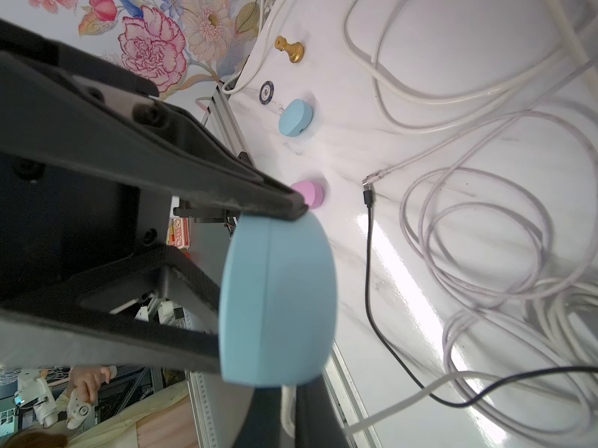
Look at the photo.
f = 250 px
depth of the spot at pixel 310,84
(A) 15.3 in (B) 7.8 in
(A) 15.3 in
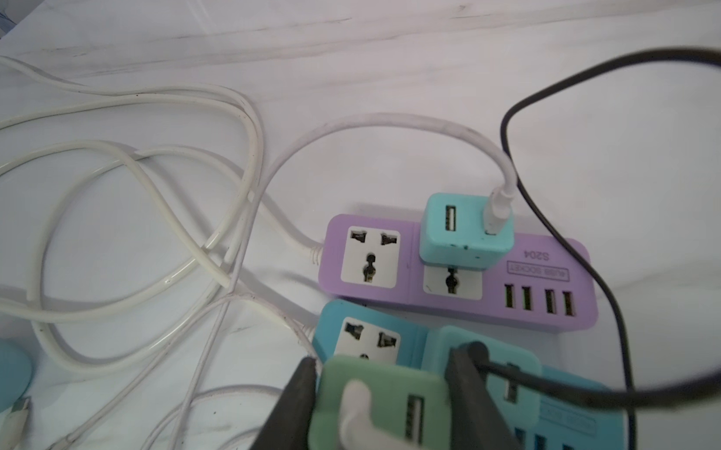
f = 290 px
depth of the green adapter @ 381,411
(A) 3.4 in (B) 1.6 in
(A) 3.4 in
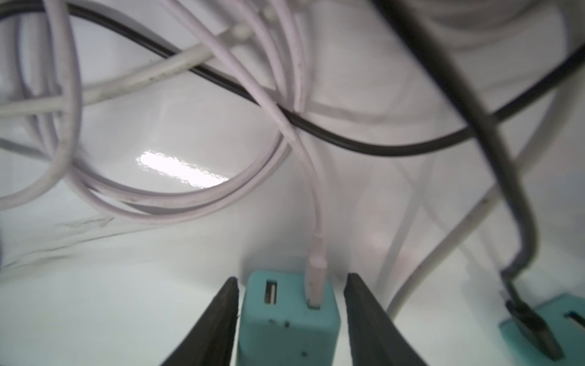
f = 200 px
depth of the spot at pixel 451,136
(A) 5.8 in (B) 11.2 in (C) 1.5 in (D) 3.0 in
(D) 3.0 in
